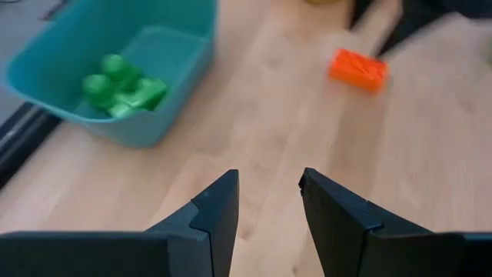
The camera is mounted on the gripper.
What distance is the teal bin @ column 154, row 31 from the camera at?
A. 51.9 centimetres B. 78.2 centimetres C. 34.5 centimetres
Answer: C.
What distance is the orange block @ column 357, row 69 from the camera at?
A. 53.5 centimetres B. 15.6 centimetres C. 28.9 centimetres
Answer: C.
